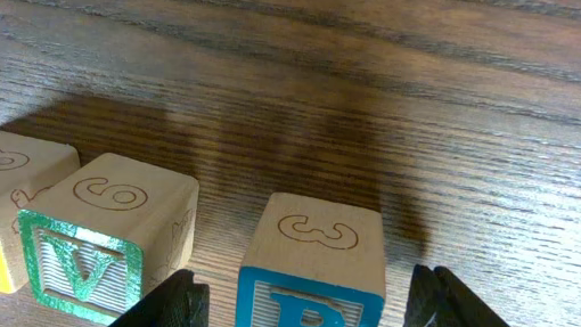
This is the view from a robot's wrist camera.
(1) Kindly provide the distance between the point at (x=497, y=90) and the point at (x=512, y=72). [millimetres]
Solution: 5 millimetres
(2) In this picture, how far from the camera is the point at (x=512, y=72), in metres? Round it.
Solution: 0.08 metres
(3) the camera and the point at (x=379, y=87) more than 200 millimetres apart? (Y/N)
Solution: N
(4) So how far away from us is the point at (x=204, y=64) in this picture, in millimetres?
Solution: 89 millimetres
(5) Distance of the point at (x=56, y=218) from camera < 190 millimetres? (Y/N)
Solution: Y
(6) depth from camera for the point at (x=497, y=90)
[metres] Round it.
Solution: 0.08 metres
